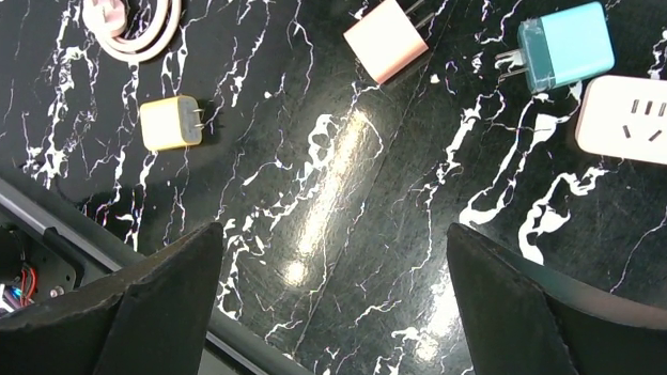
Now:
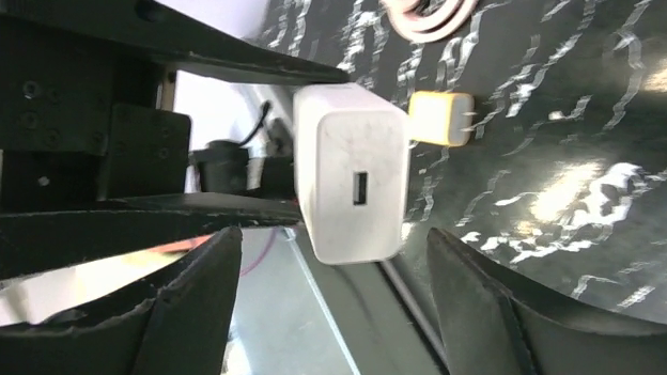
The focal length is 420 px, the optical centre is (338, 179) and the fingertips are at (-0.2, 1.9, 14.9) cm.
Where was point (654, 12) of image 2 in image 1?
[307, 5]
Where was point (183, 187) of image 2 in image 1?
out of view
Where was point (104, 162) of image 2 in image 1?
out of view
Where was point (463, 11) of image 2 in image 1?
[170, 27]
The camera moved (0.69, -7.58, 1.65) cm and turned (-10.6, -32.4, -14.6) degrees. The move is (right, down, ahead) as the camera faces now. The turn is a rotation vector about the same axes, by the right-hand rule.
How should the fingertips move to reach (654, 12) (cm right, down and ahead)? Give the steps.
Match in image 1: (307, 5)
Lens distortion: small
Corrected for the turn = (307, 5) rotated by (10.6, 32.4, 14.6) degrees = (649, -105)
Disparity in y = -105 - 12 = -117 px
Pixels from centre = -105 - 179 = -284 px
Depth = (focal length * move down - pixels from centre * move ahead) / disparity = (420 * (-7.58) - (-284) * 1.65) / (-117) = (-3183.6 - (-468.6)) / (-117) = -2715 / (-117) = 23.2 cm
Right of the camera: about 17.7 cm
Down from the camera: about -9.4 cm
From the fingertips = (right, down, depth) - fingertips = (17.7, -9.4, 23.2) - (-0.2, 1.9, 14.9) = (17.9, -11.3, 8.3) cm
Between the fingers? no
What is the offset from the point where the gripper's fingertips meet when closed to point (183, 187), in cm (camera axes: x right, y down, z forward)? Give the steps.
Match in image 1: out of view, so can't triangulate
Depth: about 20.6 cm
Right of the camera = (x - centre x) * depth / focal length = (183 - 338) * 20.6 / 420 = -7.6 cm
Down from the camera = (y - centre y) * depth / focal length = (187 - 179) * 20.6 / 420 = 0.4 cm
From the fingertips = (right, down, depth) - fingertips = (-7.6, 0.4, 20.6) - (-0.2, 1.9, 14.9) = (-7.4, -1.5, 5.7) cm
Between the fingers? no
